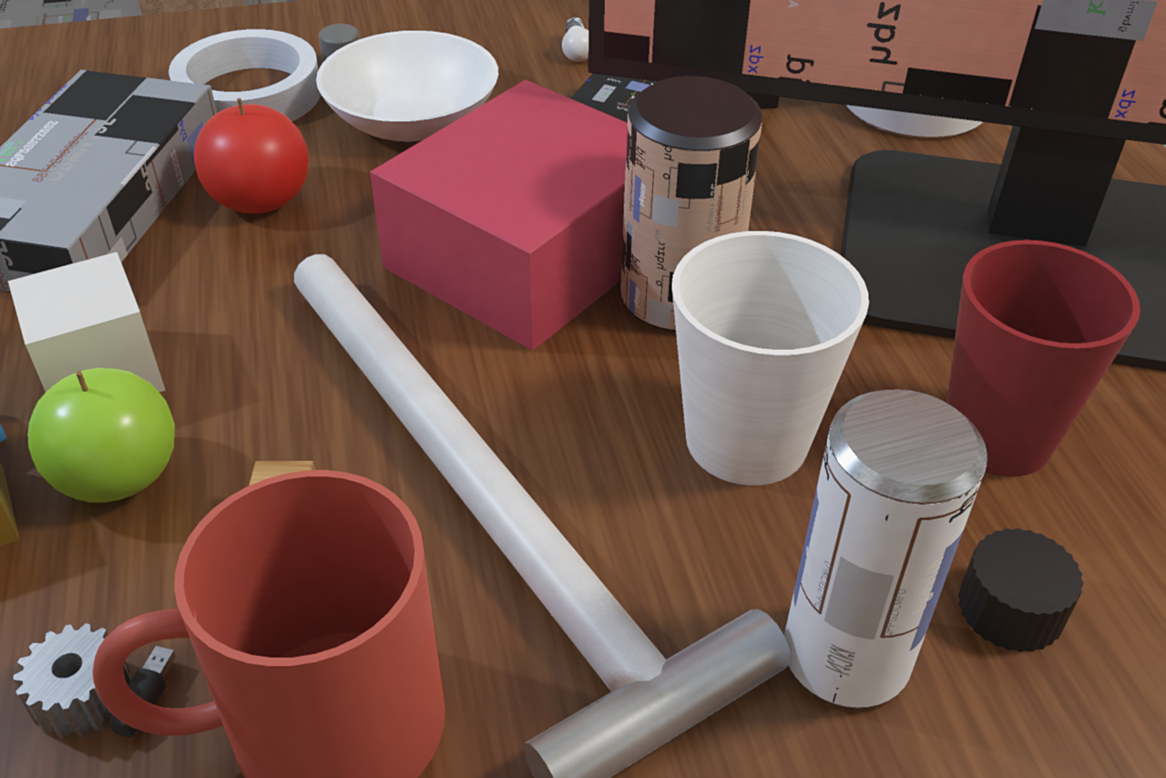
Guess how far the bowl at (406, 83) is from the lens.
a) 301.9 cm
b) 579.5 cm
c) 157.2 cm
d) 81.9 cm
d)
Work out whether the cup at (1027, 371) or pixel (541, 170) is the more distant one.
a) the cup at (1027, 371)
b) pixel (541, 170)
b)
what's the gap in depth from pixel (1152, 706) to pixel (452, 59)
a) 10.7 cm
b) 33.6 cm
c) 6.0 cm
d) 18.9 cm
b)
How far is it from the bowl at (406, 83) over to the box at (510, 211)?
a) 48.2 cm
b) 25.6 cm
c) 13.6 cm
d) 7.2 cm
b)
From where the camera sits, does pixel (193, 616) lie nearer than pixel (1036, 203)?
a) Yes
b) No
a)
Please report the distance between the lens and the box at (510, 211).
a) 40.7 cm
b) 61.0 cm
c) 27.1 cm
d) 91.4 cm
b)
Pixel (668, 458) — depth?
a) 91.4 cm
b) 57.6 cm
b)
